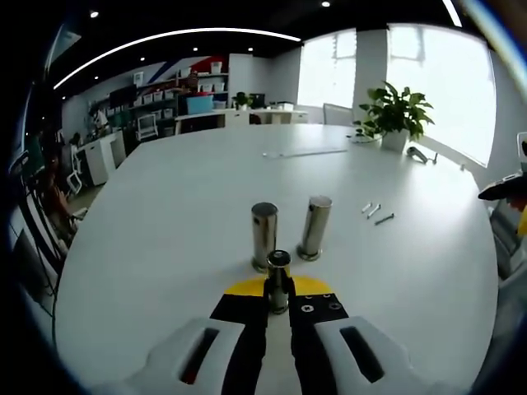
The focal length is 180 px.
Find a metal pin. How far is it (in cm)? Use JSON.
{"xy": [308, 250], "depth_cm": 16.4}
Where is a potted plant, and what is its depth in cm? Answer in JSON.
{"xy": [396, 115], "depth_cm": 61.1}
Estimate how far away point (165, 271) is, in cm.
13.9
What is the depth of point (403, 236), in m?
0.19
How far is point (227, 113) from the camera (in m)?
2.47
